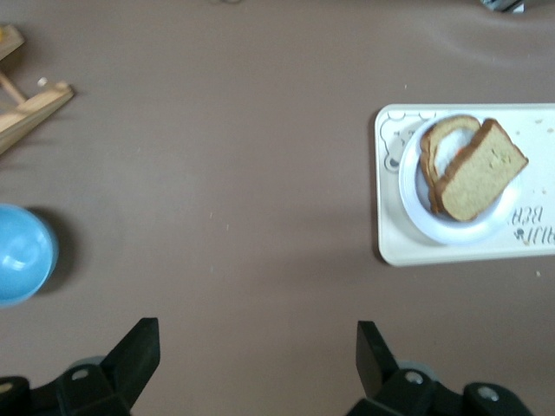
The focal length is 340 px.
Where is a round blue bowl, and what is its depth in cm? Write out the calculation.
Location: (28, 240)
Edges: (29, 211), (29, 297)
Span in pixels = 297 − 211 = 86 px
True span ≈ 12.0 cm
Distance from the camera = focal length × true span / span in pixels = 340 × 12.0 / 86 = 47.4 cm
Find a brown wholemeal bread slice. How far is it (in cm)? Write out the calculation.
Location: (480, 172)
Edges: (444, 210), (509, 138)
Span in pixels = √((509 − 444)² + (210 − 138)²) = 97 px
True span ≈ 14.4 cm
Distance from the camera = focal length × true span / span in pixels = 340 × 14.4 / 97 = 50.5 cm
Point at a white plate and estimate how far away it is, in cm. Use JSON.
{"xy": [440, 227], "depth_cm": 57.7}
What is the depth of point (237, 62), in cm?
53.8
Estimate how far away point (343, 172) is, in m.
0.56
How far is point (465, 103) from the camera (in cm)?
58.6
